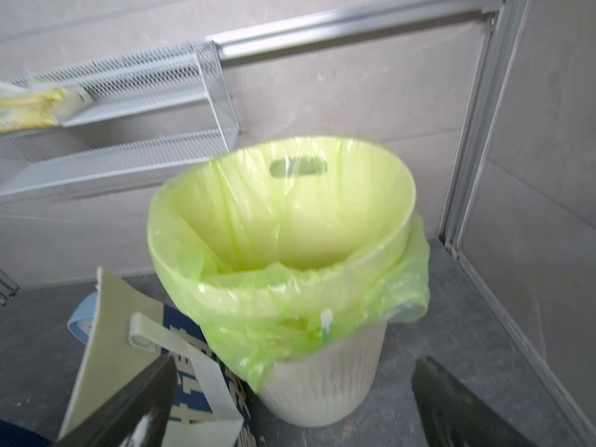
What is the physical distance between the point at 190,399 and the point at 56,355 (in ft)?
1.60

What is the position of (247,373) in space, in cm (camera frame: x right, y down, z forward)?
(-3.5, 9.7, 17.3)

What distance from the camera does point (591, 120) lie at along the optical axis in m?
0.31

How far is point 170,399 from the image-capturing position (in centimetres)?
9.1

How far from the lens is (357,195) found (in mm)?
330

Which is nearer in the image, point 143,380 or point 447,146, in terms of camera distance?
point 143,380

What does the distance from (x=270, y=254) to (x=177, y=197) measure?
154 millimetres

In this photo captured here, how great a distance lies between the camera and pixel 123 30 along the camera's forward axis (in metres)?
0.39

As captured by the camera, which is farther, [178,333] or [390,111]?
[390,111]

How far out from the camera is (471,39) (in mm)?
401

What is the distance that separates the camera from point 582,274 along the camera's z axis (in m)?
0.34

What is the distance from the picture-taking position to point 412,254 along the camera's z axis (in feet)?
0.56

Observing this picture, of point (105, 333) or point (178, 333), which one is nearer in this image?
point (105, 333)

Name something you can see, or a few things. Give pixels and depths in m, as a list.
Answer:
- lined bin (322, 383): 0.243 m

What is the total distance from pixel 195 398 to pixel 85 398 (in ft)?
0.31

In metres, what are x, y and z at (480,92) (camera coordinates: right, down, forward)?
(0.322, -0.216, 0.439)

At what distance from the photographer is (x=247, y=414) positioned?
32.9 centimetres

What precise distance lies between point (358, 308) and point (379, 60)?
41.0 cm
